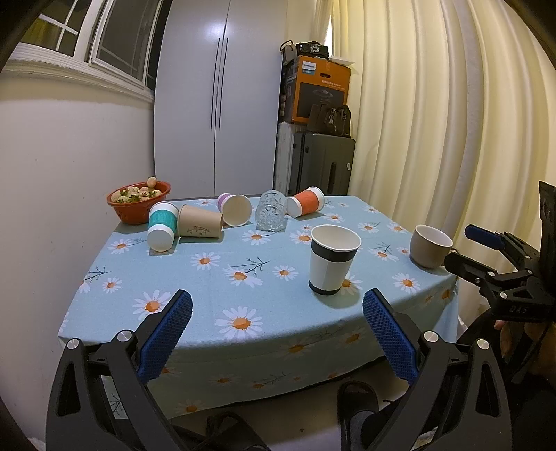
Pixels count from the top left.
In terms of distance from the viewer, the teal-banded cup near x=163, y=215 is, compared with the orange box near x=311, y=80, closer.
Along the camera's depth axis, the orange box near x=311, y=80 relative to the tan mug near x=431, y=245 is farther.
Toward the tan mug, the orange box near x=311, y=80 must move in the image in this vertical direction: down.
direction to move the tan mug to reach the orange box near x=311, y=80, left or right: left
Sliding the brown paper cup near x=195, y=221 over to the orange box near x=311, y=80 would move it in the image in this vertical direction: up.
